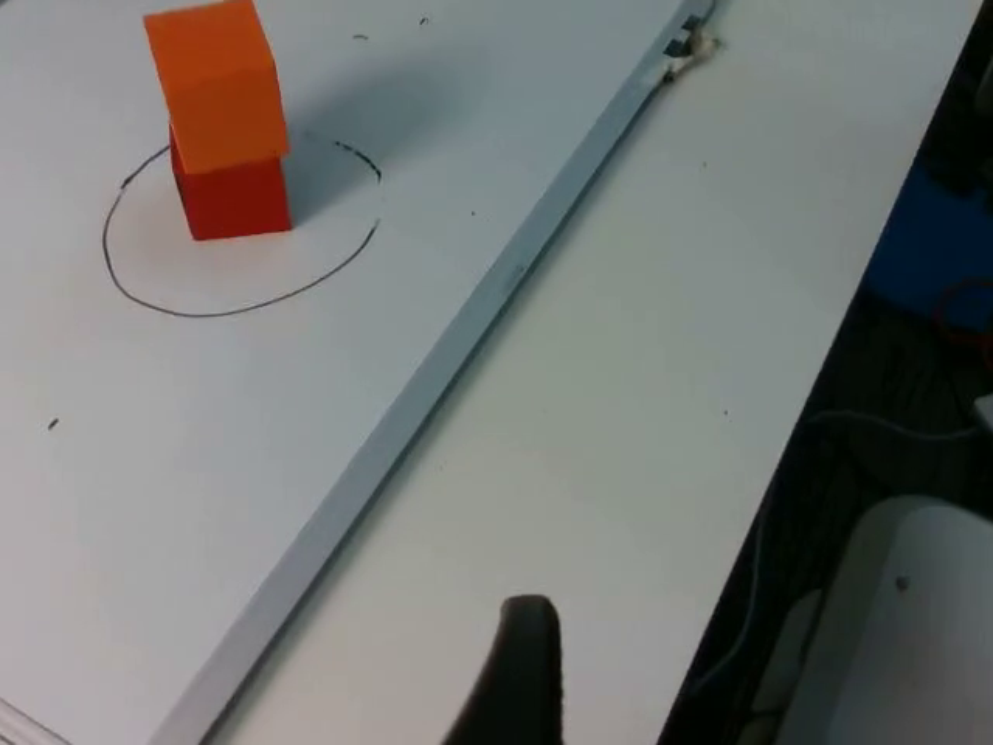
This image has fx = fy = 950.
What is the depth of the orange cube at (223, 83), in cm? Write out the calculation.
Real size ≈ 4.7 cm
Opposite edges: (166, 98), (274, 71)
Size in the image = sqrt((274 - 166)^2 + (98 - 71)^2) = 111 px
Depth = focal length * real size / size in the image = 950 * 4.7 / 111 = 40.2 cm
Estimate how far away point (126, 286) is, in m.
0.47
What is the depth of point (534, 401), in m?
0.46
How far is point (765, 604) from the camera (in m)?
1.18
